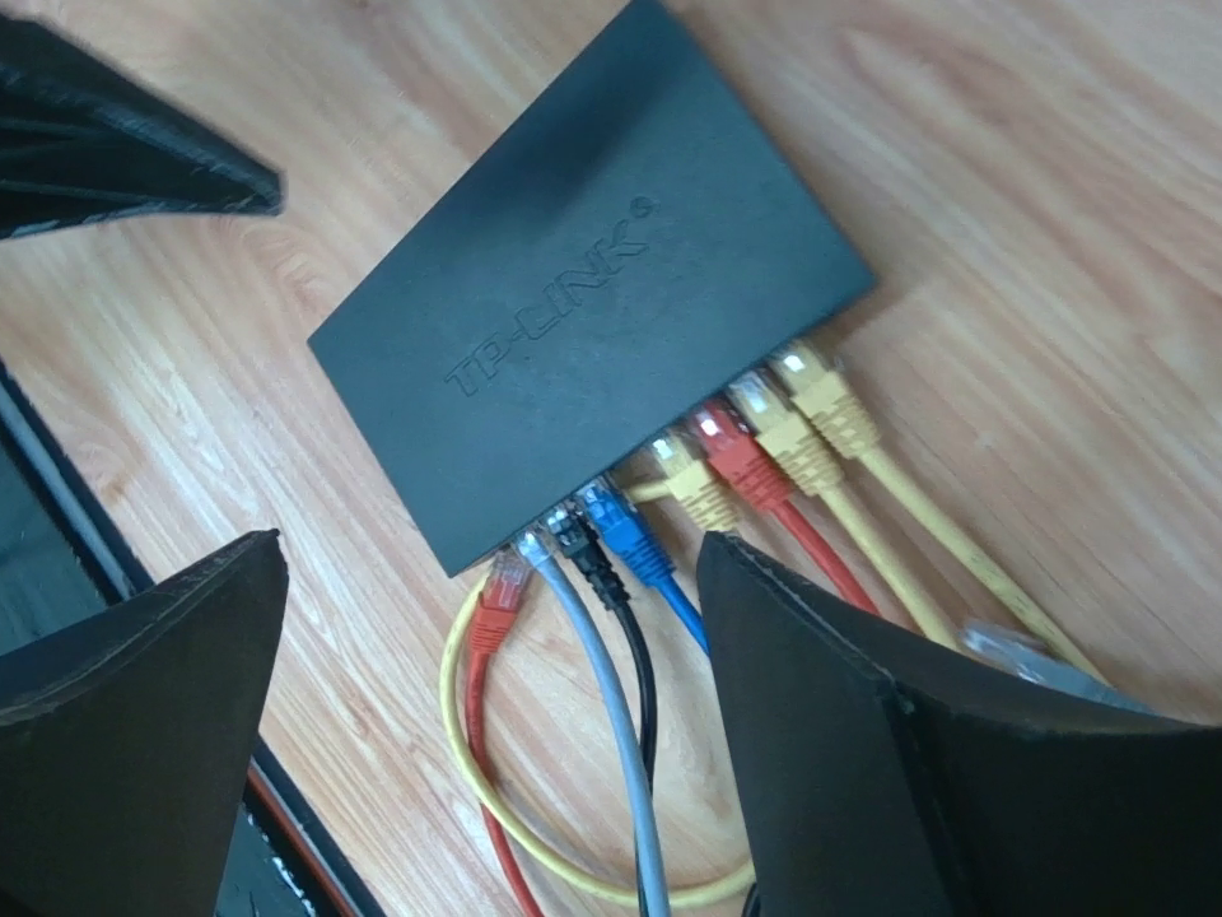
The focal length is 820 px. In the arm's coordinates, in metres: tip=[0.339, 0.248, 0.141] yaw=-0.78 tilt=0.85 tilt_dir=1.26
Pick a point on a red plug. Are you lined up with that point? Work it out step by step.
Red plug: at (737, 456)
Where the gripper would land, going straight down: (660, 466)
Offset right in the picture ≈ 0.022 m
Offset up in the picture ≈ 0.003 m
Picture right, in the arm's axes = (cos(yaw), sin(yaw)) = (cos(-0.78), sin(-0.78)) = (0.711, -0.703)
Picture up, in the arm's axes = (-sin(yaw), cos(yaw)) = (0.703, 0.711)
Move = offset right × picture right + offset up × picture up = 0.022 × (0.711, -0.703) + 0.003 × (0.703, 0.711) = (0.018, -0.013) m
New position = tip + move = (0.339, 0.248) + (0.018, -0.013) = (0.357, 0.235) m
Length of the move = √(0.018² + (-0.013)²) = 0.022 m
Lined up (within 0.02 m)? 0.022 ≥ 0.02, so no
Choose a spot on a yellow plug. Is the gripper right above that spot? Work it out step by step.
Yellow plug: at (828, 403)
Where the gripper would land, going straight down: (660, 466)
Offset right in the picture ≈ 0.045 m
Offset up in the picture ≈ 0.020 m
Picture right, in the arm's axes = (cos(yaw), sin(yaw)) = (cos(-0.78), sin(-0.78)) = (0.711, -0.703)
Picture up, in the arm's axes = (-sin(yaw), cos(yaw)) = (0.703, 0.711)
Move = offset right × picture right + offset up × picture up = 0.045 × (0.711, -0.703) + 0.020 × (0.703, 0.711) = (0.046, -0.017) m
New position = tip + move = (0.339, 0.248) + (0.046, -0.017) = (0.385, 0.231) m
Length of the move = √(0.046² + (-0.017)²) = 0.049 m
Lined up (within 0.02 m)? 0.049 ≥ 0.02, so no
